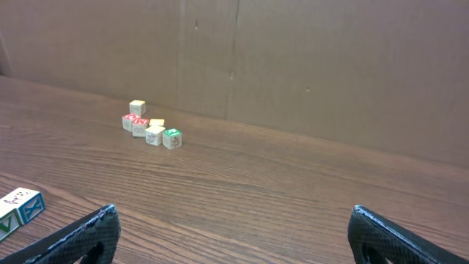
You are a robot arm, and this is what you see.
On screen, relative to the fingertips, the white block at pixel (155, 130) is higher.
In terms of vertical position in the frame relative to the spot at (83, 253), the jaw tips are further up.
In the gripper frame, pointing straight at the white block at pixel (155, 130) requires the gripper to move down.
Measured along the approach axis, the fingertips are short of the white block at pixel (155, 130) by 37.1 centimetres.
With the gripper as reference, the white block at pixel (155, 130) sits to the left.
